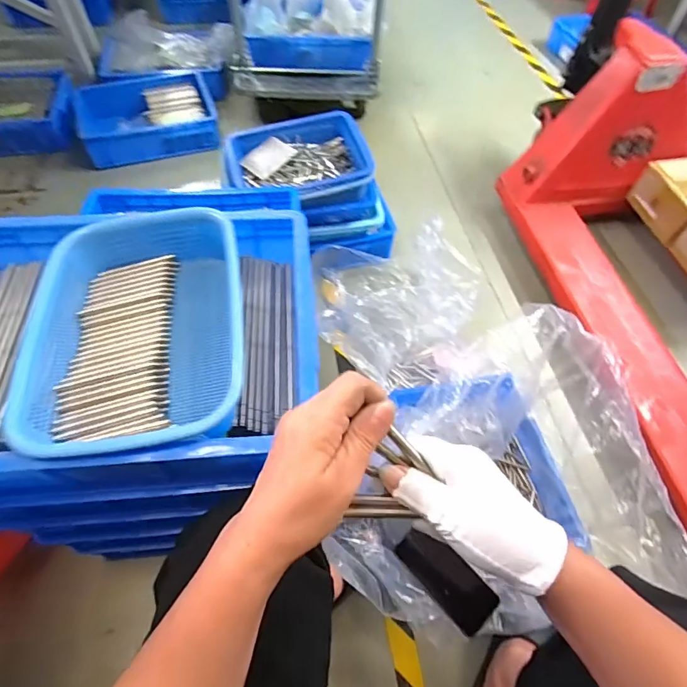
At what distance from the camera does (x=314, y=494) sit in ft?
0.842

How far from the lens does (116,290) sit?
20.57 inches

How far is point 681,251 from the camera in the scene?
1053mm

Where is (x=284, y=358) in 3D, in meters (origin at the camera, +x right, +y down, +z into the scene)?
(-0.068, 0.018, 0.505)

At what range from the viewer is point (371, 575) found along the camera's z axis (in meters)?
0.663

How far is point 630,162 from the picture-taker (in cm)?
112.7

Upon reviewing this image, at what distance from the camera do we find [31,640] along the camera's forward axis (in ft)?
2.454

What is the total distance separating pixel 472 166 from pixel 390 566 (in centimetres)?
118.7

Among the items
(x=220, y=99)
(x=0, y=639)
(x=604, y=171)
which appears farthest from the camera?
(x=220, y=99)

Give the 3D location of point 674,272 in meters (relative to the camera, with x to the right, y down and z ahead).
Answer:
(0.897, -0.194, 1.188)

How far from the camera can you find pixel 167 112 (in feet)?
4.832

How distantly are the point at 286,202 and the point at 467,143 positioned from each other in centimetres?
131.6

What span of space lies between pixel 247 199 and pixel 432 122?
1.417 m

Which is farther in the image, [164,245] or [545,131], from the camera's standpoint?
[545,131]

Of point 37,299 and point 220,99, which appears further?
point 220,99

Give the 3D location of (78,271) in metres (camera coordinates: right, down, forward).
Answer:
(-0.308, -0.084, 0.509)

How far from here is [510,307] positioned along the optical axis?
1.109 metres

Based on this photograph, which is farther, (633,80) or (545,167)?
(545,167)

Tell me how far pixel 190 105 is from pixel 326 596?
1.584m

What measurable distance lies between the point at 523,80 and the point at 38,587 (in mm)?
2038

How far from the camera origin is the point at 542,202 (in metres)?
1.179

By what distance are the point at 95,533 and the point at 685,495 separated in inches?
40.03

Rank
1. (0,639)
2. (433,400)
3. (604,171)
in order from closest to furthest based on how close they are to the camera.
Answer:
(433,400) < (0,639) < (604,171)
